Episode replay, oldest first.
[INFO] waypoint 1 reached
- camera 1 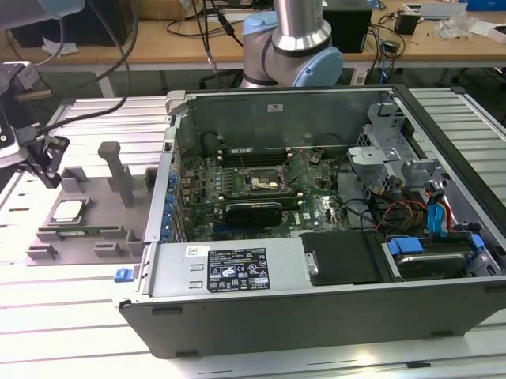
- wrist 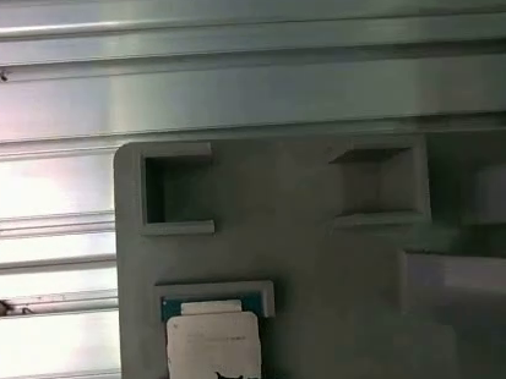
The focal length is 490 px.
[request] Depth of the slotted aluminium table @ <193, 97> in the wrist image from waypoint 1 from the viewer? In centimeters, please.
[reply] Roughly 25.1 centimetres.
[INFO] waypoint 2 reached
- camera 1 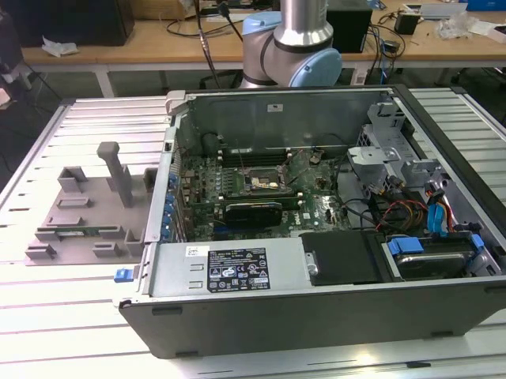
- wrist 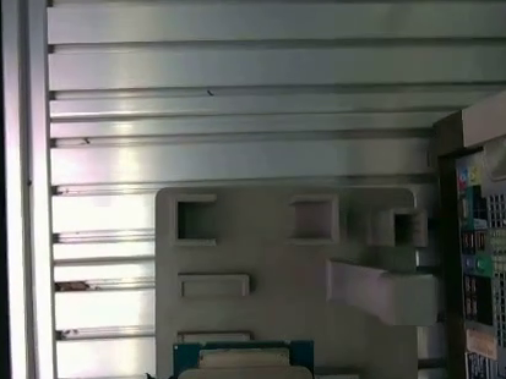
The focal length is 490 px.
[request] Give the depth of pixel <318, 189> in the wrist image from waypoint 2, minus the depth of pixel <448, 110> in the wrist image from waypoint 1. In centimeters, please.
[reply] 14.5 centimetres.
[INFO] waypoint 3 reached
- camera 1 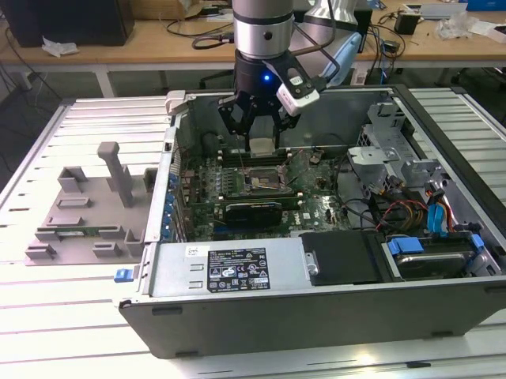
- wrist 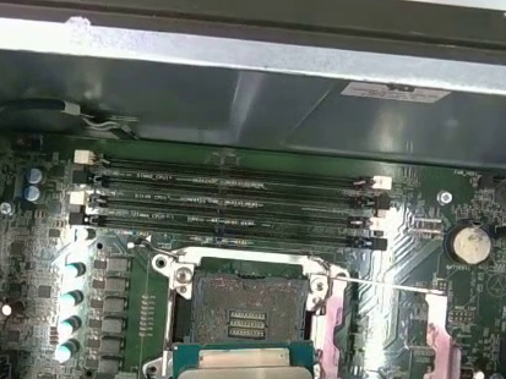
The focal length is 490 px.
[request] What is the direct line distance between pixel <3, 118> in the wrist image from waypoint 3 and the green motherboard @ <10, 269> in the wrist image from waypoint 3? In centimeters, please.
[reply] Roughly 7.8 centimetres.
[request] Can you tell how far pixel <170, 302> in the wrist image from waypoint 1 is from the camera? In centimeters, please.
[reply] Roughly 22.2 centimetres.
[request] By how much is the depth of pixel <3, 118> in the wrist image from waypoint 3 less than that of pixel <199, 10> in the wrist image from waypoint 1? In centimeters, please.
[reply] 3.4 centimetres.
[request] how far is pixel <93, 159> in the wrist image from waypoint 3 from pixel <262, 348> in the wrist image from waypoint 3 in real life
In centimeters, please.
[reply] Roughly 13.2 centimetres.
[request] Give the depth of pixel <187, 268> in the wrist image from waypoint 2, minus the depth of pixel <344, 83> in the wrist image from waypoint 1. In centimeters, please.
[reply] 12.8 centimetres.
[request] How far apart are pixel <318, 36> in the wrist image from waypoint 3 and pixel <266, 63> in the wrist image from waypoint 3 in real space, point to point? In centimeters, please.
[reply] Roughly 1.3 centimetres.
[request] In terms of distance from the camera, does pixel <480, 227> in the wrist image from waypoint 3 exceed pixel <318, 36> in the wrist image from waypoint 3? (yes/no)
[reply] Yes.
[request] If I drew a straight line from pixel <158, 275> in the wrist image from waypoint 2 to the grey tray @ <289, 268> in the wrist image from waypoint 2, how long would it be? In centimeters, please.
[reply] Roughly 10.7 centimetres.
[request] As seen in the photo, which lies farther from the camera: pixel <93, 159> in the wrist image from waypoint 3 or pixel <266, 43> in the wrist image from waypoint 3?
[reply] Pixel <93, 159> in the wrist image from waypoint 3.
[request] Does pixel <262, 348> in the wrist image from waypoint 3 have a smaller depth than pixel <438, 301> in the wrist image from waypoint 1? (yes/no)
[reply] Yes.
